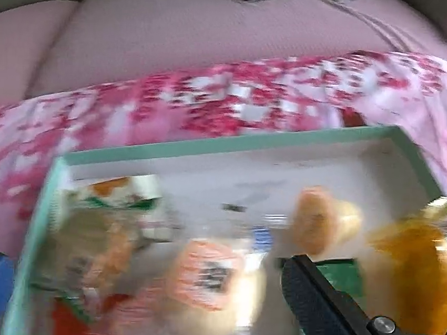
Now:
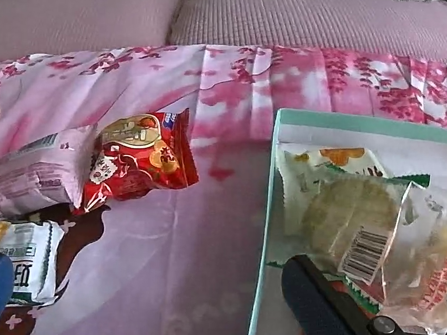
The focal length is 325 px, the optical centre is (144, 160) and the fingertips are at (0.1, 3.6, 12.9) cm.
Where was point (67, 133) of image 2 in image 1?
out of view
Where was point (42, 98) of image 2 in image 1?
out of view
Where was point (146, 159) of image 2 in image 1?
out of view
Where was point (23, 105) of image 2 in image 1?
out of view
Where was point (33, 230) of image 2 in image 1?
out of view
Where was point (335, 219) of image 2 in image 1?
[66, 247]
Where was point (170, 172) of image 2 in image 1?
out of view
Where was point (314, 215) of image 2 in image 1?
[53, 245]
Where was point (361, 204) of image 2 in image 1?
[85, 233]
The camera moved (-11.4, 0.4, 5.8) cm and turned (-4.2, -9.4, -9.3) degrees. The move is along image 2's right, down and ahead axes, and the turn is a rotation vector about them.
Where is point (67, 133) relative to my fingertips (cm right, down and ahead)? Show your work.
In image 1: out of view, so can't triangulate
Depth ≈ 21.6 cm
Right of the camera ≈ -5.3 cm
Down from the camera ≈ -1.8 cm
From the fingertips = (right, down, depth) − fingertips = (-5.3, -1.8, 21.6) − (0.1, 3.6, 12.9) = (-5.4, -5.4, 8.7) cm
Would closing now pinch that exact spot? no
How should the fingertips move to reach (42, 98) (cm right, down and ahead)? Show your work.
In image 1: out of view, so can't triangulate
Depth ≈ 31.7 cm
Right of the camera ≈ -10.5 cm
Down from the camera ≈ -6.4 cm
From the fingertips = (right, down, depth) − fingertips = (-10.5, -6.4, 31.7) − (0.1, 3.6, 12.9) = (-10.6, -10.0, 18.8) cm
Would closing now pinch that exact spot? no
